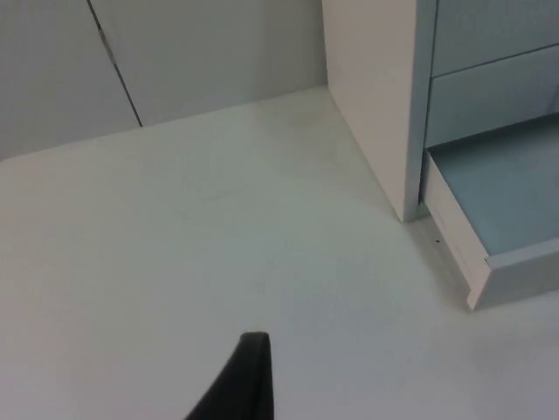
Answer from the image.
(1) the depth at pixel 321,37? [centimeters] No need to be exact. Return JSON.
Solution: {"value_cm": 68}
(2) How far from the camera would you say the grey partition wall at 175,61 is? [centimeters] No need to be exact. Return JSON.
Solution: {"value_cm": 67}
(3) I need to know which of pixel 166,73 and pixel 14,366 is farther from the camera. Return JSON.
Solution: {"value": "pixel 166,73"}
(4) Please determine how far apart the grey partition wall at 175,61 and pixel 399,99 are. [centimeters] No need to be exact. Return JSON.
Solution: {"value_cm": 32}
(5) How far is pixel 155,163 from pixel 517,153? [centimeters] No need to be exact. Return JSON.
Solution: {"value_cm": 42}
(6) Could you check if pixel 65,175 is closer to the camera than 48 cm? Return JSON.
Solution: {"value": false}
(7) Pixel 155,163 is further than pixel 517,153 by how much? [centimeters] No need to be exact. Return JSON.
Solution: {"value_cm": 12}
